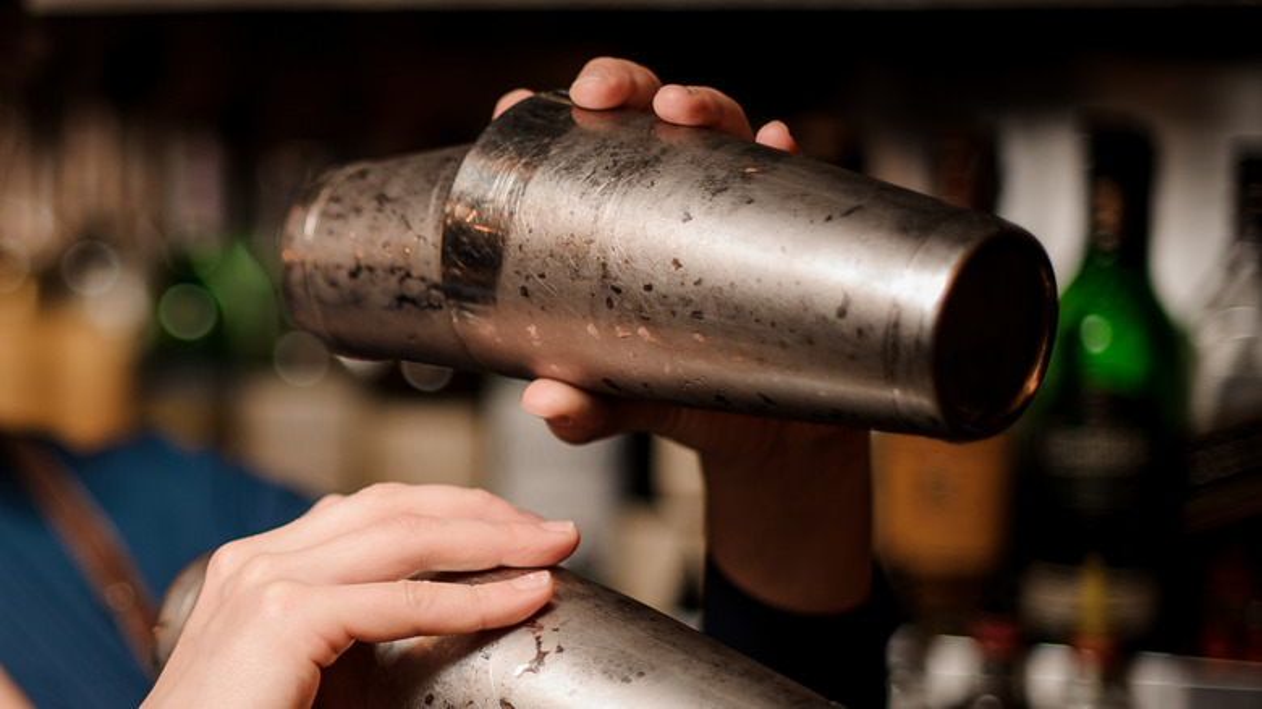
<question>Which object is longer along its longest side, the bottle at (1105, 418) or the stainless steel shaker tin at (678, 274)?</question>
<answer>I'd go with the bottle.</answer>
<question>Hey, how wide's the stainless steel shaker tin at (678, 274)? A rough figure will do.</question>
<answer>Probably around 3 inches.</answer>
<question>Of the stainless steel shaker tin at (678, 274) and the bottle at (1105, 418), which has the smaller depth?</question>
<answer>That would be the stainless steel shaker tin.</answer>
